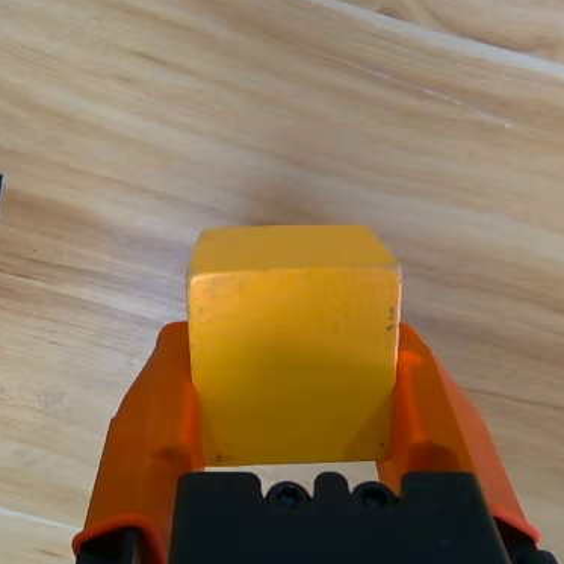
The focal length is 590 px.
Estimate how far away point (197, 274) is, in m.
0.106
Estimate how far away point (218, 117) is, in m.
0.205
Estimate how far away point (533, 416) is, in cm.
22.8
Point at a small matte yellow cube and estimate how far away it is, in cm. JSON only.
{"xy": [295, 306], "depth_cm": 10.7}
